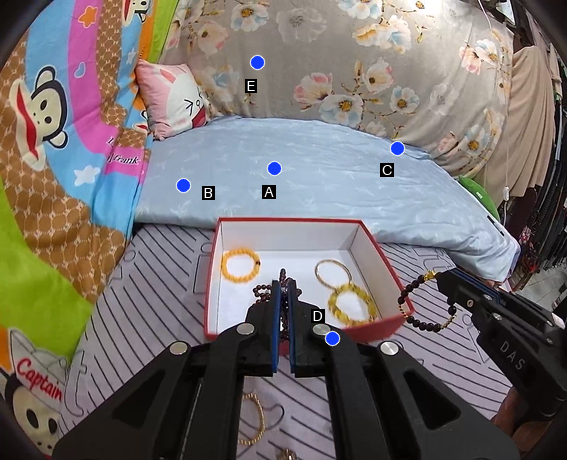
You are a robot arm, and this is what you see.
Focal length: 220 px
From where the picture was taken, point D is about 7 cm away.
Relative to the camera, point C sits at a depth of 96 cm.
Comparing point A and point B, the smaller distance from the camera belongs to point B.
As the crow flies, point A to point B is 23 cm.
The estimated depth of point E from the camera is 78 cm.
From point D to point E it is 108 cm.
